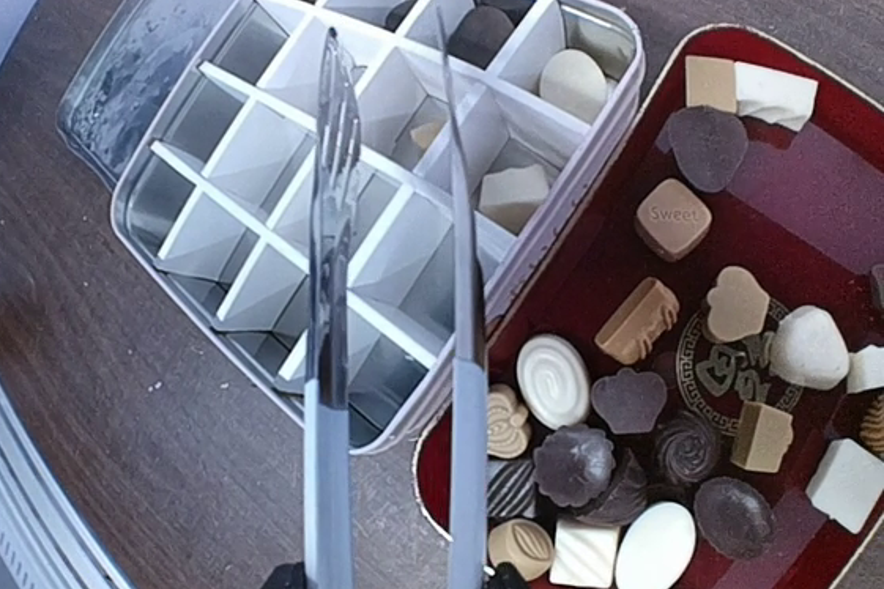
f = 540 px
Query: From the camera's own point of view, is the dark red tray @ 798,218 toward its left or right?
Result: Right.
Query: To keep a napkin apart from the dark red tray @ 798,218, which side of the photo, right or left, should it be placed on?
Result: Left.
Query: With the camera turning rightward, would whatever is at the centre of the current view leave the shot earlier or later than the white divided box @ 216,186?
Result: Later.
